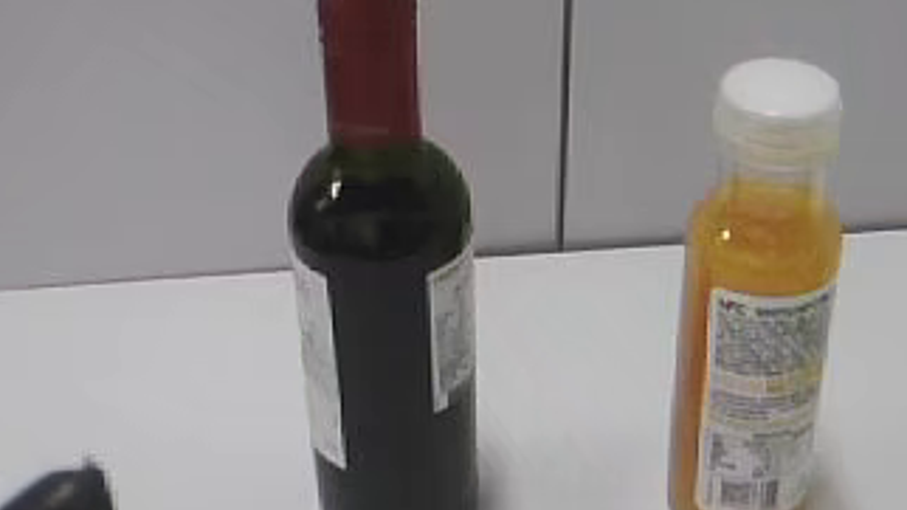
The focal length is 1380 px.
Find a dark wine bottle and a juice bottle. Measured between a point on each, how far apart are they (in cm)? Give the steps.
Dark wine bottle: at (381, 209), depth ≈ 40.7 cm
Juice bottle: at (764, 243), depth ≈ 42.4 cm
Gap across the image ≈ 11.7 cm
Depth gap = 42.4 − 40.7 = 1.7 cm
Total distance = √(gap across the image² + depth gap²) = √(11.7² + 1.7²) = 11.8 cm
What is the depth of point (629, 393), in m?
0.570
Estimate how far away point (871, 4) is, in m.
0.606
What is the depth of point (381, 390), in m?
0.441
